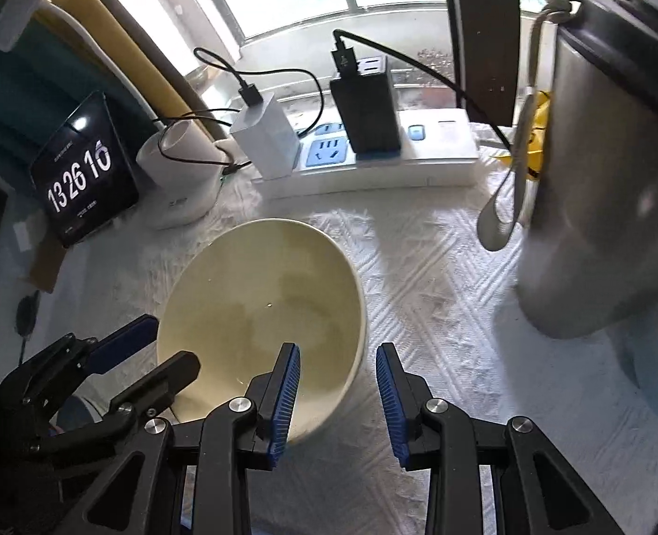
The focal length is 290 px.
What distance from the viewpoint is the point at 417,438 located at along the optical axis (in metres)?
0.068

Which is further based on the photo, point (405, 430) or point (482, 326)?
point (482, 326)

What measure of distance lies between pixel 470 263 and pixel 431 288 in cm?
3.1

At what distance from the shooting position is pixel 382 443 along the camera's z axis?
14.1 centimetres

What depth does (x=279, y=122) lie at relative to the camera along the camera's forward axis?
19.8 centimetres

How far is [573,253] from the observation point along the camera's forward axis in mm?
79

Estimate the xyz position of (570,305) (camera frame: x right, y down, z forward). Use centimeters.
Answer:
(11.2, 1.7, 9.9)

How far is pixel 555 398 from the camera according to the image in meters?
0.115

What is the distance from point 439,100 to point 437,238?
1361mm

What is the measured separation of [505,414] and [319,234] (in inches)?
5.58

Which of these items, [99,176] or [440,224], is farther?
[99,176]

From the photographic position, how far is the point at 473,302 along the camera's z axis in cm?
15.9

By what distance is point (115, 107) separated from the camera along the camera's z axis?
0.797ft

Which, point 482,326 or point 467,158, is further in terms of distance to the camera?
point 467,158

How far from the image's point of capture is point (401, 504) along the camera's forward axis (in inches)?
4.67

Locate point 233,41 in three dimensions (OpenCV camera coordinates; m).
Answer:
(-0.638, -1.496, 1.398)

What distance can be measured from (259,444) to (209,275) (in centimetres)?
11.8

